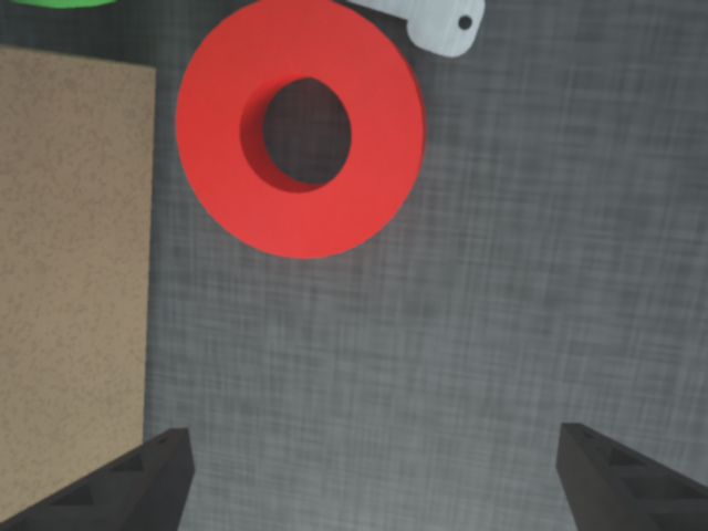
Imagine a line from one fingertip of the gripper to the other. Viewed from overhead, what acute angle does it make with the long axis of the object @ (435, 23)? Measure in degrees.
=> 19°
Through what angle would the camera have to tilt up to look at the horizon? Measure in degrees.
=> 71°
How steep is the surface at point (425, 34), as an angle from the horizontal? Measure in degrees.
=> 0°
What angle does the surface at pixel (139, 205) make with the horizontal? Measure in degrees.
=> 76°
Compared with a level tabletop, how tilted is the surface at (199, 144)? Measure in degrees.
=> 0°
